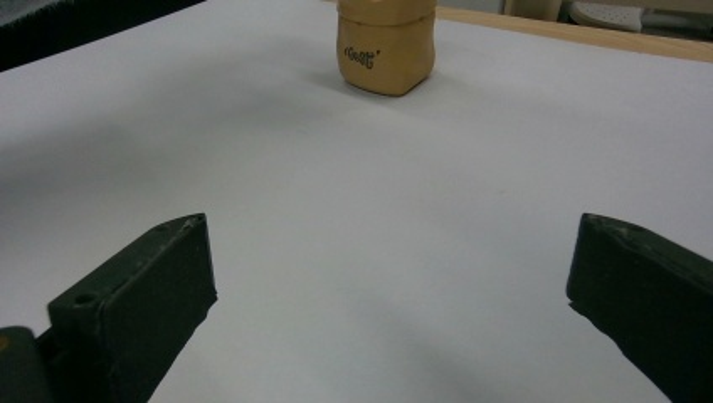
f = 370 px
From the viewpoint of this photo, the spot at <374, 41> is 27.6 cm away.
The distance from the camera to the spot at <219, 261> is 20.0 cm.
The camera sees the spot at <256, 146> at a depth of 27.6 cm.
